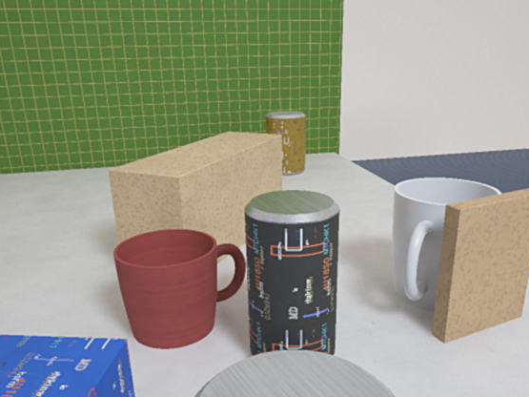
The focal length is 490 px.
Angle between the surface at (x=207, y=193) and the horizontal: 90°
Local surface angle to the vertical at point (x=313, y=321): 0°
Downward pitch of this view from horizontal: 17°
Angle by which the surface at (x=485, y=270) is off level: 90°
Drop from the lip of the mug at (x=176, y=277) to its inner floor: 7.1 cm
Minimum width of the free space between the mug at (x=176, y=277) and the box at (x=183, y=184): 3.2 cm
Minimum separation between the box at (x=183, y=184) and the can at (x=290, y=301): 11.7 cm
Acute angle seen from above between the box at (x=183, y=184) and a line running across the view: 65°
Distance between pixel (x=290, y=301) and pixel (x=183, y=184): 18.3 cm
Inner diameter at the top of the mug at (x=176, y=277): 7.7 cm
